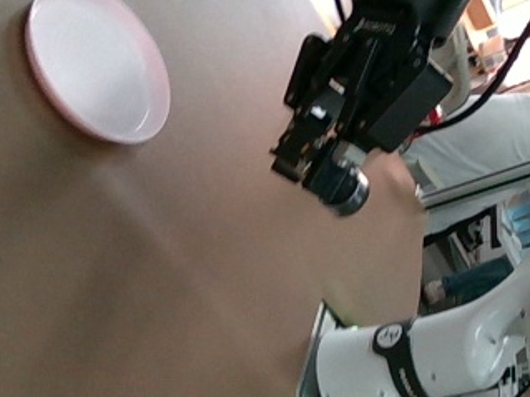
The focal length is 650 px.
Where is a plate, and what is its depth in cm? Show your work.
Pixel: (98, 63)
Edges: (35, 0), (162, 127)
Size in pixels = sqrt((162 - 35)^2 + (127 - 0)^2) = 180 px
Physical size ≈ 18.5 cm
Depth = focal length * physical size / size in pixels = 650 * 18.5 / 180 = 66.8 cm
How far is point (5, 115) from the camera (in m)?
0.591
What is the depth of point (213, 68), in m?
0.934
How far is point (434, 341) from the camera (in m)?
0.877
